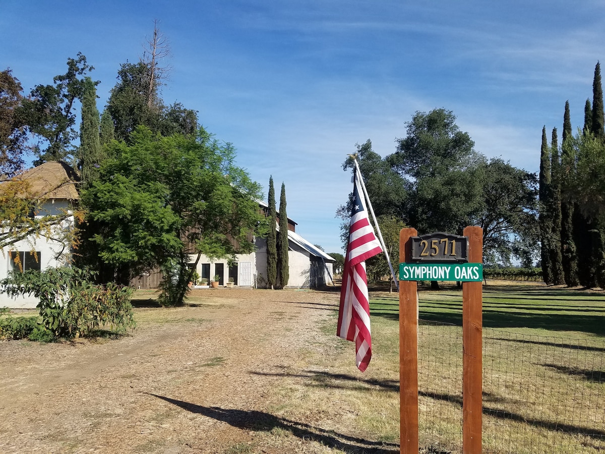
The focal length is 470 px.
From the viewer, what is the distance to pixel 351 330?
5410mm

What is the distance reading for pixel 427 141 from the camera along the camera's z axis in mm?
38344

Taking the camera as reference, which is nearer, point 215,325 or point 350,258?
point 350,258

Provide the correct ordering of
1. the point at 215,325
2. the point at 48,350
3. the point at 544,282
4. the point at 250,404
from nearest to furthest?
1. the point at 250,404
2. the point at 48,350
3. the point at 215,325
4. the point at 544,282

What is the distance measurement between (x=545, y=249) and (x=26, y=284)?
140ft

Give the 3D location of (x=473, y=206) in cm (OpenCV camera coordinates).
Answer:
(1261, -151, 3456)

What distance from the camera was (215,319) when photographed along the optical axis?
675 inches

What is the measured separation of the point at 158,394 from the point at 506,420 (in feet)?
16.2

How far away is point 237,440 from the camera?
526 centimetres

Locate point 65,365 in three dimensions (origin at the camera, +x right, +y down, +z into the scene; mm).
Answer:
(-4718, 2753, 9305)

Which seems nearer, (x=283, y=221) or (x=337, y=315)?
(x=337, y=315)

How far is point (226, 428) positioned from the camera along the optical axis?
5.68 meters

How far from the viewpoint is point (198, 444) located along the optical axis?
516 cm

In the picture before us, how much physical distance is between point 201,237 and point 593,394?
16.3 meters

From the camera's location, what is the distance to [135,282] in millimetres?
35000

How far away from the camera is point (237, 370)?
28.8 ft

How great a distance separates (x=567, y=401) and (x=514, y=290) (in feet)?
118

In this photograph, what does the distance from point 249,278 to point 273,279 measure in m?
2.01

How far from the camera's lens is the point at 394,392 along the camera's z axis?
727 cm

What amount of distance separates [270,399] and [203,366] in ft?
8.80

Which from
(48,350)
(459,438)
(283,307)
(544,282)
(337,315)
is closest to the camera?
(459,438)

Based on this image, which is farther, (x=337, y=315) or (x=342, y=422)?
(x=337, y=315)

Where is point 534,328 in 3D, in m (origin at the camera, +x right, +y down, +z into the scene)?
(7.34, 3.20, 14.80)
